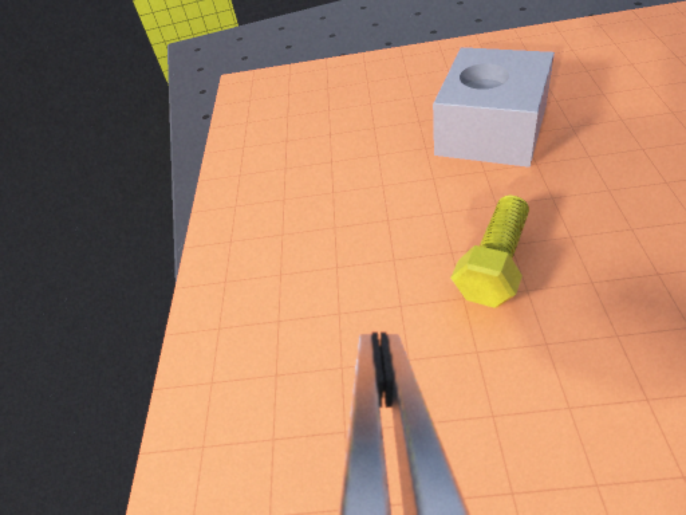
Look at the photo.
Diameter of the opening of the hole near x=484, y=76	2.7 centimetres
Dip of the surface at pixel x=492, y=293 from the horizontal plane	90°
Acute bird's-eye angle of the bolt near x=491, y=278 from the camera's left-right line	64°
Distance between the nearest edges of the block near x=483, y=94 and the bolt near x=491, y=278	4.7 centimetres
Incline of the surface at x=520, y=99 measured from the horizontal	0°
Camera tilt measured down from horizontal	47°
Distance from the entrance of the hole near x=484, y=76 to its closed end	1.0 centimetres
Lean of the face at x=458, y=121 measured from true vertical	0°
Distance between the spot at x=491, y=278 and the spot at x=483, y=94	11.9 centimetres
